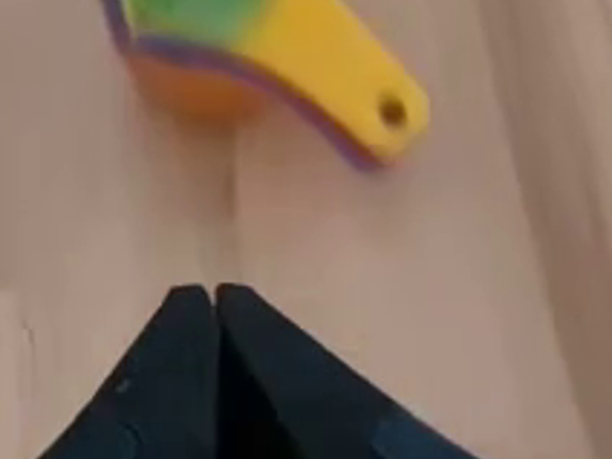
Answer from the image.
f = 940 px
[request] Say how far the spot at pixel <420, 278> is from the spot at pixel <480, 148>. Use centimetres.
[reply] I get 6.1 cm.
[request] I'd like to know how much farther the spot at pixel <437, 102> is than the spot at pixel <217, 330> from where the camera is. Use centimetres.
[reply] By about 30.9 cm.
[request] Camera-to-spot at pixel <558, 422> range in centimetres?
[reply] Looks like 36.1 cm.
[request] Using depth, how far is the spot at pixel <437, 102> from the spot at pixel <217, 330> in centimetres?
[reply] Around 32.2 cm, point to point.
